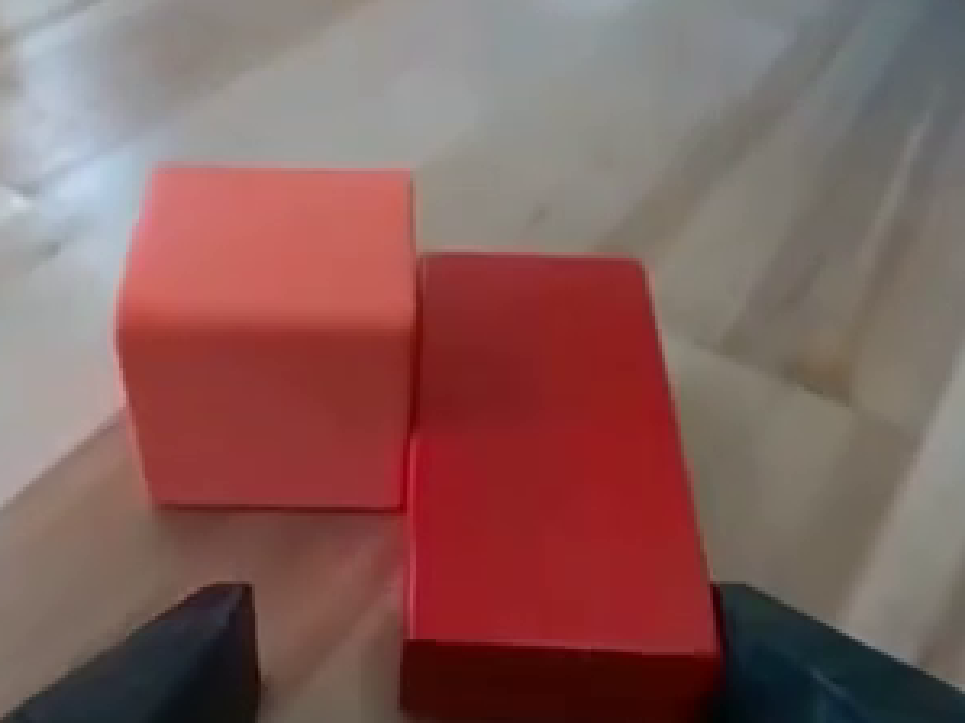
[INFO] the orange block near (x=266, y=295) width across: 2.8cm
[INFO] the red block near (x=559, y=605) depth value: 9.6cm
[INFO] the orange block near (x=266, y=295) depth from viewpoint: 10.1cm
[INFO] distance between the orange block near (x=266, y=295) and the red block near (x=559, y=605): 4.0cm
